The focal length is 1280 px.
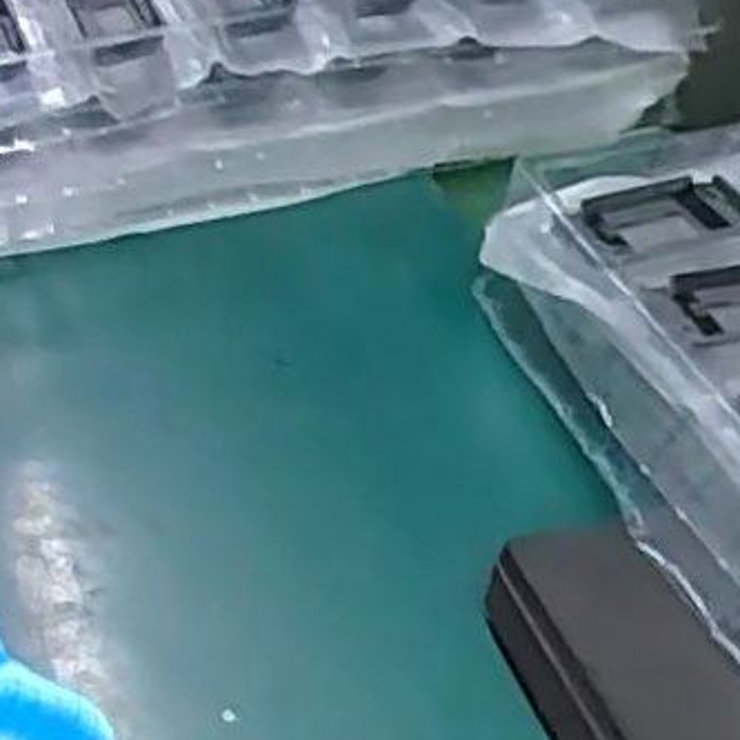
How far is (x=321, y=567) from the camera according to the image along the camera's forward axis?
18.45 inches

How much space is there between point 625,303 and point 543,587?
0.390 ft

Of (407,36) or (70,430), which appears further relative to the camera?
(407,36)

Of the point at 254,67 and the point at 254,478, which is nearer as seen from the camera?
the point at 254,478

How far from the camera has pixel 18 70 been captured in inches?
20.76

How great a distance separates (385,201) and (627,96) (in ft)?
0.44

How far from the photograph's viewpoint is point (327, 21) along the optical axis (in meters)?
0.57

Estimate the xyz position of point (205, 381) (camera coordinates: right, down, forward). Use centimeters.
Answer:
(-6.9, 0.5, 53.6)

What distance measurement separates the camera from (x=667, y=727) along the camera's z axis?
0.36 metres

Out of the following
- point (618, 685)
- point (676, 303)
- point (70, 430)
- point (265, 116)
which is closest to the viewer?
point (618, 685)

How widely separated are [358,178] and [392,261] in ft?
0.15

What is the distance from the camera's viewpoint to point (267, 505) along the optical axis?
0.49m

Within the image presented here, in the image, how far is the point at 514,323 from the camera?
0.51 metres

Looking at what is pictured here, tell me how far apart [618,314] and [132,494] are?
0.652 ft

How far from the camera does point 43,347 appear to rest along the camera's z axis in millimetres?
545

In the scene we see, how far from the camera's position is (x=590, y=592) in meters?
0.40

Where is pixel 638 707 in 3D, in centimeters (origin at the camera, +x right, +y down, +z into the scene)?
(7.5, 9.5, 36.5)

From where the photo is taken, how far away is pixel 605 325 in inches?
18.34

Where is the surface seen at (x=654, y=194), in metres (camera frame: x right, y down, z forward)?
(0.110, -0.068, 0.512)

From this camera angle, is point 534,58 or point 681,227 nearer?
point 681,227

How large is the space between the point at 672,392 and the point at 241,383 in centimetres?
18.3

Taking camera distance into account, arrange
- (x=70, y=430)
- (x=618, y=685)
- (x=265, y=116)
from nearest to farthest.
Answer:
(x=618, y=685) → (x=70, y=430) → (x=265, y=116)

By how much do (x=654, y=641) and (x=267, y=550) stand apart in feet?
0.50
